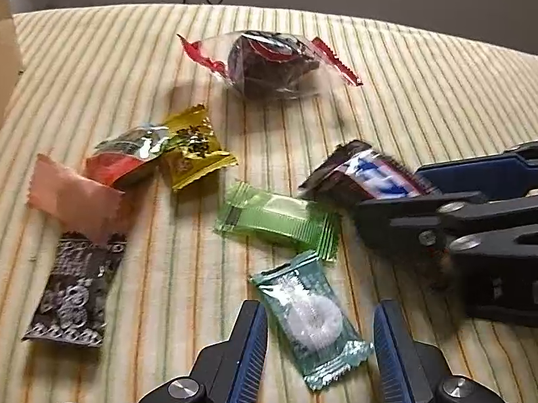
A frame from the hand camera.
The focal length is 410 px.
Question: If this photo were flipped left to right, would the translucent lime sachet near 276,222 appear to the left or right of the yellow foil square?
1. right
2. left
Answer: 2

Question: If this photo were printed on thin paper and viewed from the front, which side would the pink crimped wrapper be on, right or left?
1. left
2. right
Answer: 1

Question: To set a cup down as far from the pink crimped wrapper as possible, which side of the image should it go on, left or right?
1. left
2. right
Answer: 2

Question: An arrow in the image starts at the translucent lime sachet near 276,222 and ends at the yellow foil square. Ignoring vertical movement, which way does it point, right or left?
1. right
2. left
Answer: 2

